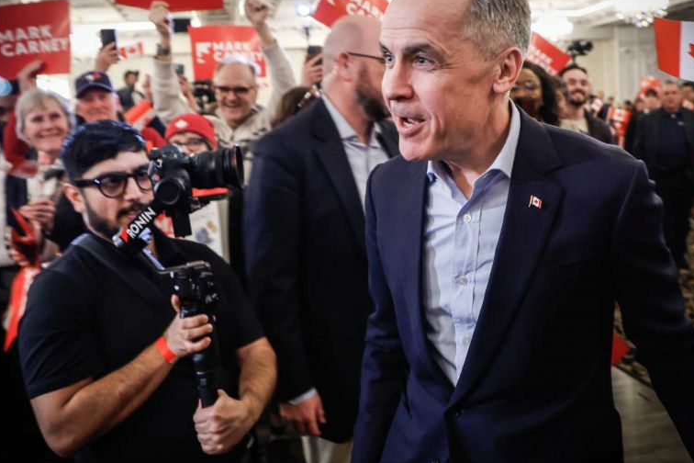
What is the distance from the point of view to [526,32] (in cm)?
136

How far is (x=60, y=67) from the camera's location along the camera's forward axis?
11.6 feet

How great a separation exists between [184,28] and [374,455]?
3.88m

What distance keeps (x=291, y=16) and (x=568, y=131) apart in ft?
55.7

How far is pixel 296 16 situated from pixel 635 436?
15692 mm

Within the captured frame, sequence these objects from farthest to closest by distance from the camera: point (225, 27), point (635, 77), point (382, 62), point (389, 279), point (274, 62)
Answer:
point (635, 77)
point (225, 27)
point (274, 62)
point (382, 62)
point (389, 279)

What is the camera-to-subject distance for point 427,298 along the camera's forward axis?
1.42m

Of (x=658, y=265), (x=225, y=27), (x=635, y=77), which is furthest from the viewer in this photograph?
(x=635, y=77)

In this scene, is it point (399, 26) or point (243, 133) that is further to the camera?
point (243, 133)

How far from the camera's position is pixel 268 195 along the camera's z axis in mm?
2220

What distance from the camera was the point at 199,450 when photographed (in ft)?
5.64

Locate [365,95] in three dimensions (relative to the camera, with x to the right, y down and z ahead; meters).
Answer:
(0.07, -0.51, 2.34)

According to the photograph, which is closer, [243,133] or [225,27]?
[243,133]

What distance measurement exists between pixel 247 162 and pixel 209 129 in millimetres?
597

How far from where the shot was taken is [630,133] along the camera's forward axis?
7.05 m

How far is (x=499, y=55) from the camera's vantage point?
4.26 feet

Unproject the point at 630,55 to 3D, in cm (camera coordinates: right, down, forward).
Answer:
(888, -552, 1977)

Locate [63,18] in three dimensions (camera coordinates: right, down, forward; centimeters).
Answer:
(-159, -119, 348)

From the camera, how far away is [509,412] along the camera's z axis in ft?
4.23

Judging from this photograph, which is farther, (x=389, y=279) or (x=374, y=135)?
(x=374, y=135)

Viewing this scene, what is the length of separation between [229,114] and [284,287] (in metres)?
2.46

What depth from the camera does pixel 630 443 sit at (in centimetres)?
339

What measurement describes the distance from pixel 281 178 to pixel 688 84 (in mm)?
8026
